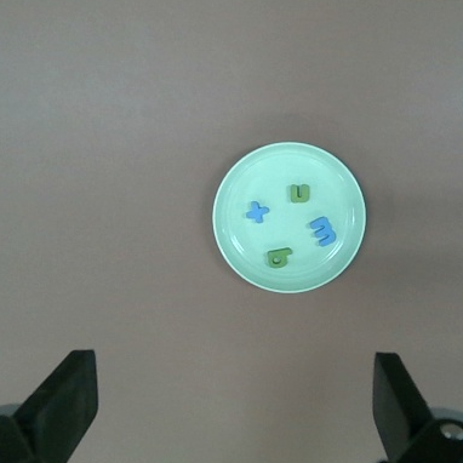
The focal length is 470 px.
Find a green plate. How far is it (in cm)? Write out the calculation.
Location: (289, 213)
Opposite edges: (213, 217), (365, 217)
Size in pixels = 365 - 213 = 152 px
Real size ≈ 19.9 cm
Depth = focal length × real size / size in pixels = 470 × 19.9 / 152 = 61.5 cm
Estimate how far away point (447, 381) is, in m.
0.668
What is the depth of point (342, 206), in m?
0.631
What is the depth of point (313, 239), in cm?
63.8
